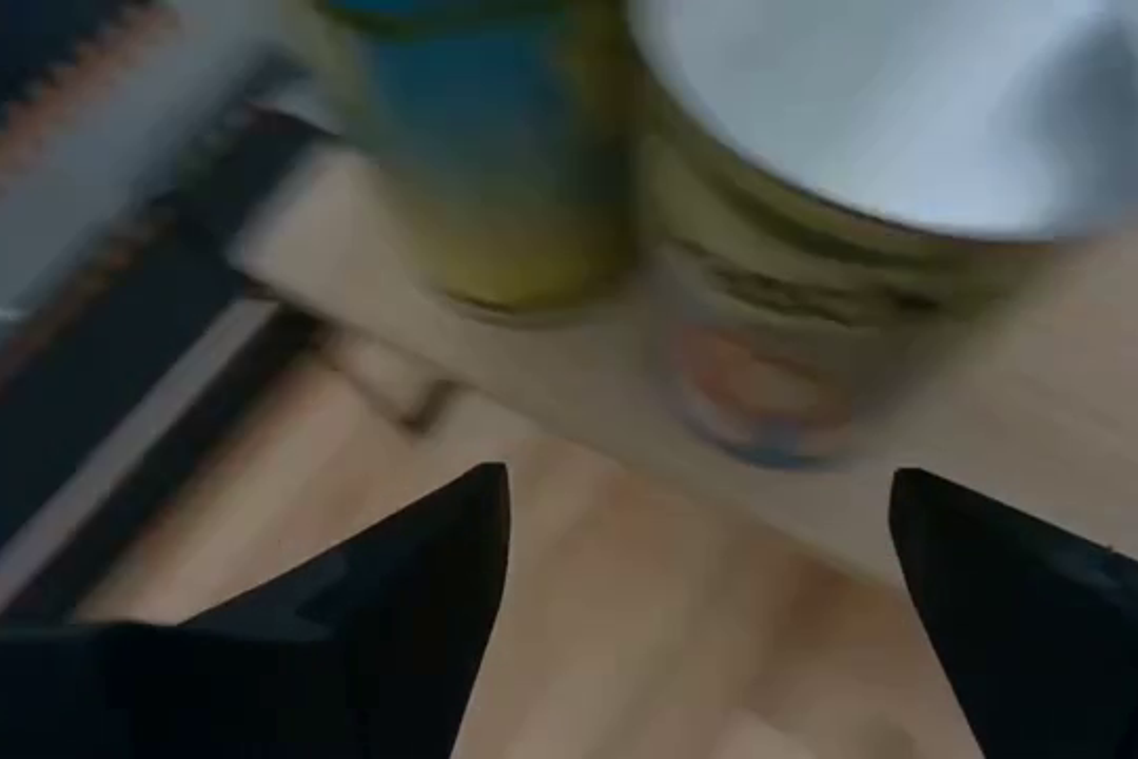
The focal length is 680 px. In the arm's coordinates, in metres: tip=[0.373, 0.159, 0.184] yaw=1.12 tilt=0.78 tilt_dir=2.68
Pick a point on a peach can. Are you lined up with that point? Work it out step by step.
Peach can: at (860, 211)
Where the gripper would land if lowered vertically: (676, 624)
Gap right in the picture ≈ 0.011 m
Gap up in the picture ≈ 0.018 m
Picture right, in the arm's axes = (cos(yaw), sin(yaw)) = (cos(1.12), sin(1.12)) = (0.436, 0.900)
Picture up, in the arm's axes = (-sin(yaw), cos(yaw)) = (-0.900, 0.436)
Move = gap right * picture right + gap up * picture up = 0.011 * (0.436, 0.900) + 0.018 * (-0.900, 0.436) = (-0.011, 0.018) m
Goal = tip + move = (0.373, 0.159) + (-0.011, 0.018) = (0.362, 0.177) m
Distance to move = sqrt((-0.011)^2 + 0.018^2) = 0.021 m
Lined up (within 0.02 m)? 0.021 >= 0.02, so no
